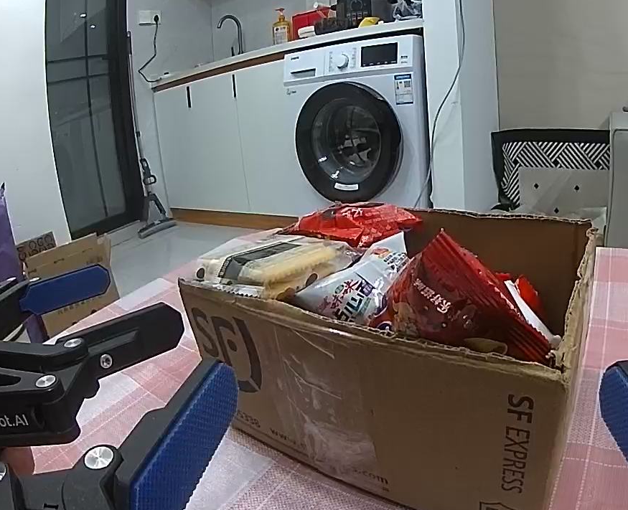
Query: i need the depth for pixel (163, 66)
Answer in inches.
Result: 126.8
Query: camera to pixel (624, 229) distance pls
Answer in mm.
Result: 1219
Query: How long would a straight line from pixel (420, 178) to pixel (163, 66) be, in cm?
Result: 242.0
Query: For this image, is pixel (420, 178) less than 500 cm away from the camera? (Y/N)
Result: Y
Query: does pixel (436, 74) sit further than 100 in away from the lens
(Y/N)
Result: N
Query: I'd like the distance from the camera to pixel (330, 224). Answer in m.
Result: 0.328
